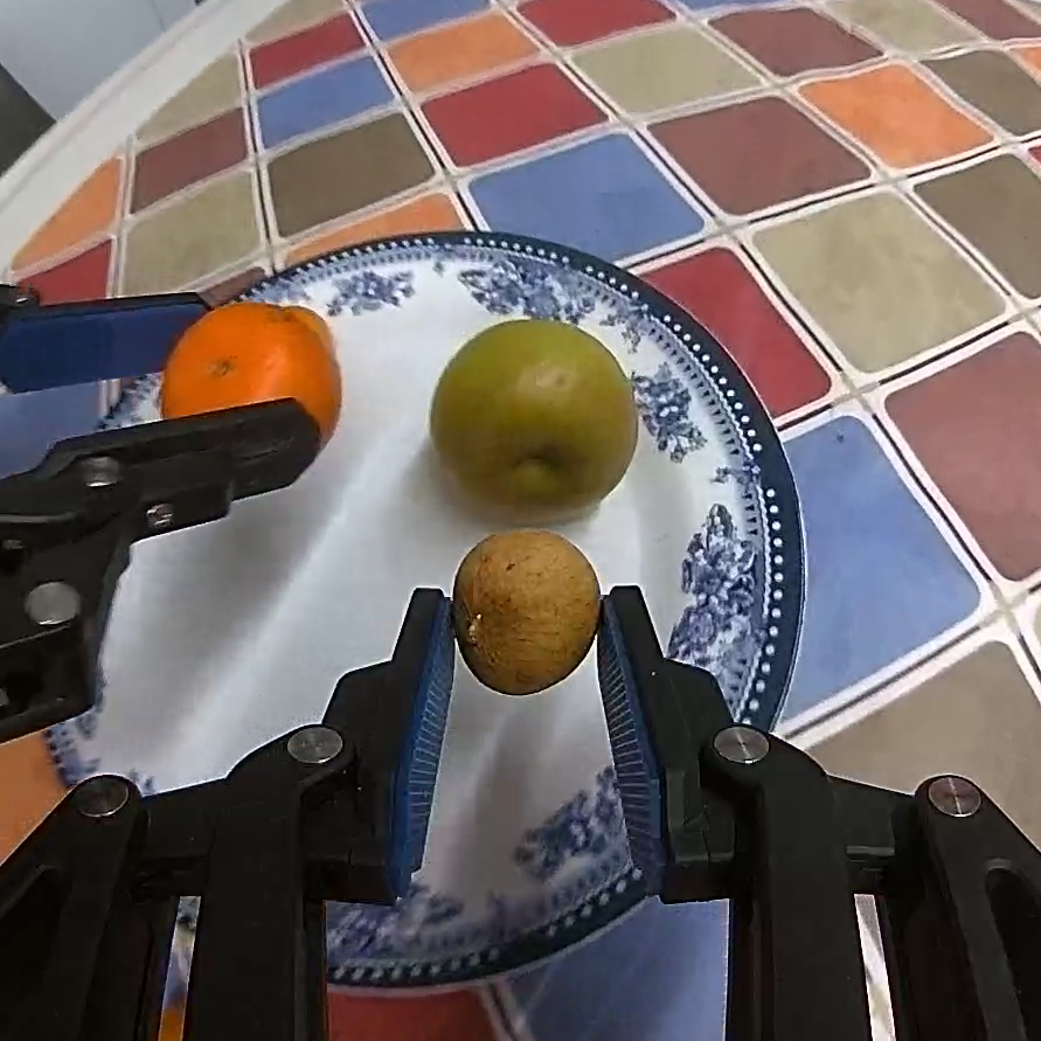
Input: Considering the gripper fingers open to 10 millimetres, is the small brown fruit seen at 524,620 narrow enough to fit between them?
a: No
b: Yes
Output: a
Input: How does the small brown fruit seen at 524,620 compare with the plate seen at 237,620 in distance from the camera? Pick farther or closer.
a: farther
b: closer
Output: b
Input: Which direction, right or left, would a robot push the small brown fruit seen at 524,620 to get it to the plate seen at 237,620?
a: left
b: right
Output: a
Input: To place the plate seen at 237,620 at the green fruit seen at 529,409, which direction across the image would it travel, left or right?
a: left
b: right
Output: b
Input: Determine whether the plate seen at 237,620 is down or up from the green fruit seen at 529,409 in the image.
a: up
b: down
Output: b
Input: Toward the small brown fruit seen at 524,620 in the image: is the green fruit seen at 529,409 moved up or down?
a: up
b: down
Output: b
